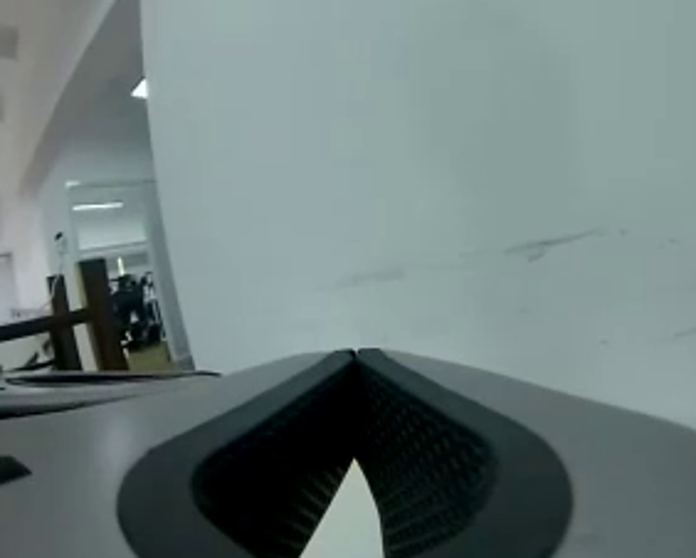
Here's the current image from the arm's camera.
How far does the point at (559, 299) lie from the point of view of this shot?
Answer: 464 millimetres.
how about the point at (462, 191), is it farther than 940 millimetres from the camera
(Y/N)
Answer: N.
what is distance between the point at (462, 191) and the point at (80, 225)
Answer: 5412 millimetres.
